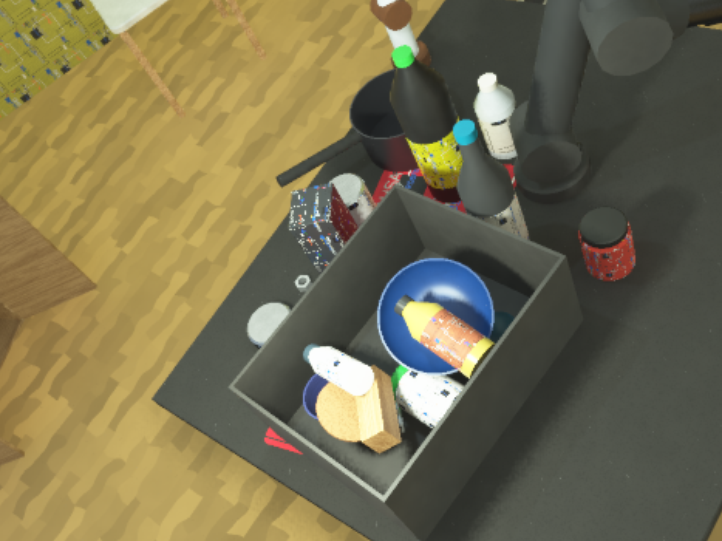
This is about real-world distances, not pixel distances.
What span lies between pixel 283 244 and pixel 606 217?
0.584 metres

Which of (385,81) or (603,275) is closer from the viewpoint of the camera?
(603,275)

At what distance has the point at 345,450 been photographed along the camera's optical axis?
1.295 metres

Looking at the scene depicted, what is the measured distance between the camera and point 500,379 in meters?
1.156

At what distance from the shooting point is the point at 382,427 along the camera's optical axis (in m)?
1.133

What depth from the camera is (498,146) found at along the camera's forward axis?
1.478 m

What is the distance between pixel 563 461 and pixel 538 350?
15.3 centimetres

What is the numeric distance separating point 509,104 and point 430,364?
1.499ft

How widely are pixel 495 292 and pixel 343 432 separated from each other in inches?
13.39

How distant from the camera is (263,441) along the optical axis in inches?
53.33

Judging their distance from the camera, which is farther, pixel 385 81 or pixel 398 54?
pixel 385 81

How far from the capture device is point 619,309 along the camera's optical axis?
50.33 inches

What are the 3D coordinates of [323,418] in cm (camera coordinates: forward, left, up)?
(120.9, 5.2, -20.8)

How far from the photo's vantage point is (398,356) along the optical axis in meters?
1.253

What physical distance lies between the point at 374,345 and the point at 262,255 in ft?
1.037

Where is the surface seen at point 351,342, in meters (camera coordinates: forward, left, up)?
(1.398, 0.015, -0.117)

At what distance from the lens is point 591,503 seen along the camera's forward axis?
1141 millimetres

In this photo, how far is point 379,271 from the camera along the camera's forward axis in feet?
4.526

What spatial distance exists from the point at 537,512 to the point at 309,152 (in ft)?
6.336

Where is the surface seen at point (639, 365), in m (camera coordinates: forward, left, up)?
(1.222, -0.384, -0.132)
